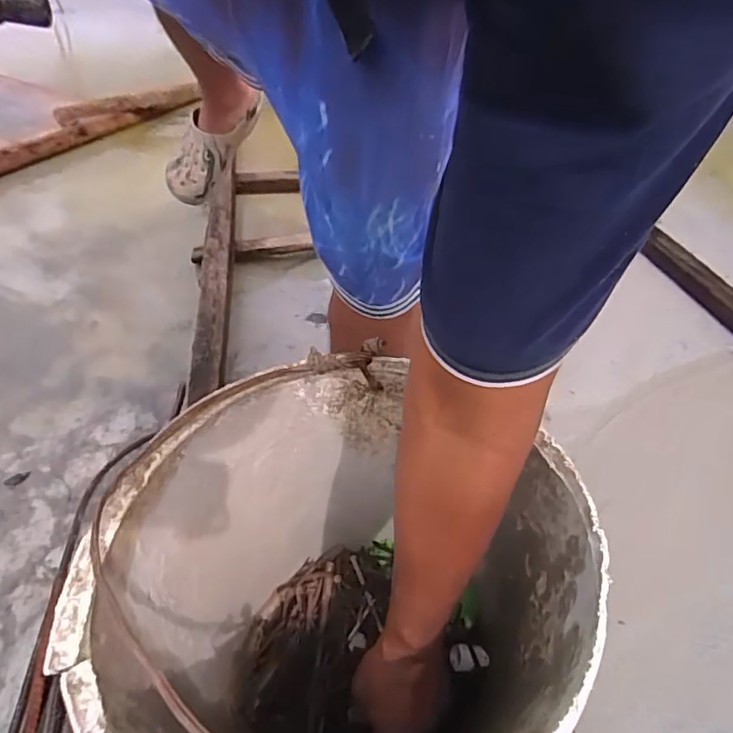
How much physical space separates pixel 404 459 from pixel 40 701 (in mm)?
527

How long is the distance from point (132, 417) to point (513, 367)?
2.744 feet

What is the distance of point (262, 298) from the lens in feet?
3.996

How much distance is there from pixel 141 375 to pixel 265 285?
0.342 metres

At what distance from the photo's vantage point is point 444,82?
1.476 ft

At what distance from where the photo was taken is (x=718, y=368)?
3.399 ft

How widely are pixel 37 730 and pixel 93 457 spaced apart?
1.326 ft

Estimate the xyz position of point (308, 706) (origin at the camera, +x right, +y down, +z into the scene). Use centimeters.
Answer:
(-5.9, 34.9, 53.7)

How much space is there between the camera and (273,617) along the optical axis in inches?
24.72

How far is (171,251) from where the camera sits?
1419mm

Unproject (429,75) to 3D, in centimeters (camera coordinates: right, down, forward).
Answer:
(5.2, -22.2, 44.1)

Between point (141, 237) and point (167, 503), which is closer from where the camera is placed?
point (167, 503)

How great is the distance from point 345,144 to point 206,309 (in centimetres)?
65.4

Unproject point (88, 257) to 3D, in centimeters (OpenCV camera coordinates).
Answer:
(-64.0, -24.5, 137.7)

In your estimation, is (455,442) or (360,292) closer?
(455,442)

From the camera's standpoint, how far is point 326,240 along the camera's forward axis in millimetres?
500

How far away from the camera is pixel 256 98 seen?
1.169m

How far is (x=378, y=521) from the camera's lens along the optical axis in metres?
0.622

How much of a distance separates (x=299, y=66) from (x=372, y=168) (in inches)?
4.19

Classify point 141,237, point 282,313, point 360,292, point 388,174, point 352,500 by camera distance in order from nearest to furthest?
point 388,174 < point 360,292 < point 352,500 < point 282,313 < point 141,237

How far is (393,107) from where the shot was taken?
0.449 meters

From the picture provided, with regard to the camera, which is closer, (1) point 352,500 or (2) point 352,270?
(2) point 352,270

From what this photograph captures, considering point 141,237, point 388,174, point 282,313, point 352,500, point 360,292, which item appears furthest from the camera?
point 141,237
